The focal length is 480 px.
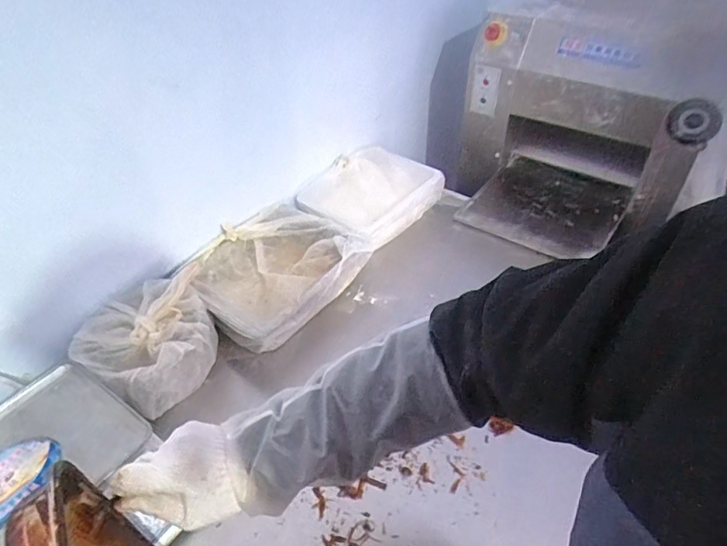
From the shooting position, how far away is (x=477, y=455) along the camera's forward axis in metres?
0.755

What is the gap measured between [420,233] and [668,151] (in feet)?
1.873

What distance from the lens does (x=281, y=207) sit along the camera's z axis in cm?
112.7

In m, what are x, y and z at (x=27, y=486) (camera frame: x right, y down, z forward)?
(-0.447, 0.284, 0.633)

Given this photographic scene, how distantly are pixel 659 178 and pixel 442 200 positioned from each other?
0.514 metres

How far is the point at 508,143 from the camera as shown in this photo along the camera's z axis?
53.53 inches

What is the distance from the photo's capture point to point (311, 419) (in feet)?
1.502

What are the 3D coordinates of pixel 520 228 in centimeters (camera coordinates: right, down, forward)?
(40.0, -11.4, 121.4)

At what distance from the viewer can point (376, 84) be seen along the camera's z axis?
1.139 m

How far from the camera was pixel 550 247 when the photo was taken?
116.2 cm

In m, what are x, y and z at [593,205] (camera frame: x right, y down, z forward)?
(0.602, -0.178, 1.246)

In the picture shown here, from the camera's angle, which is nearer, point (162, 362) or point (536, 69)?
point (162, 362)

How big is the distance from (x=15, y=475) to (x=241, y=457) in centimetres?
41.2

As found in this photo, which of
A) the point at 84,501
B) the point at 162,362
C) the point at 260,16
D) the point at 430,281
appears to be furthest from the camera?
the point at 430,281

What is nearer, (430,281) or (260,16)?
(260,16)

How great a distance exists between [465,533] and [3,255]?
2.602 feet

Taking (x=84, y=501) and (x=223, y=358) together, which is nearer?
(x=84, y=501)

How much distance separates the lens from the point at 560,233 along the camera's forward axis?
120.3 cm

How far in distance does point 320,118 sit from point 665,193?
2.901ft

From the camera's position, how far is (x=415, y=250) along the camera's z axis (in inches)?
45.16

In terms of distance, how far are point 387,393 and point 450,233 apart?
0.810m

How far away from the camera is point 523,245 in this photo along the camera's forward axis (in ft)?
3.826

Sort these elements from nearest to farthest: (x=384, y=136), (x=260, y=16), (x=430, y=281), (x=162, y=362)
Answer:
(x=162, y=362)
(x=260, y=16)
(x=430, y=281)
(x=384, y=136)
